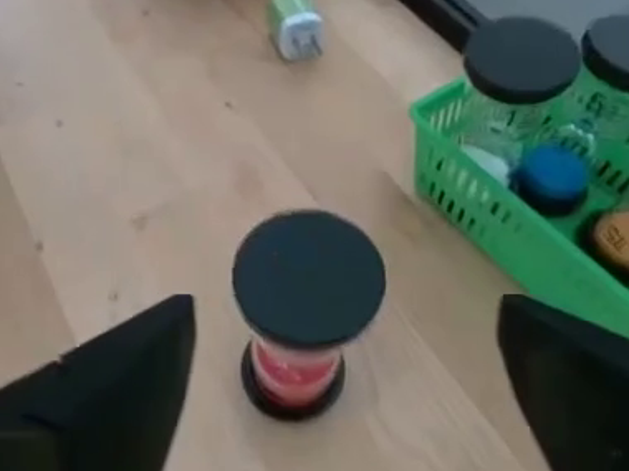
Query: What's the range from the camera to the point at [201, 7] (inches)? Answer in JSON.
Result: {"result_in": 15.0}
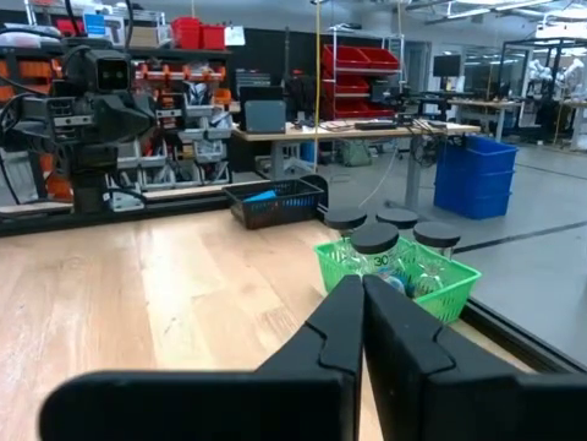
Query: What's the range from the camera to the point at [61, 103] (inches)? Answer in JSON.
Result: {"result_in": 20.3}
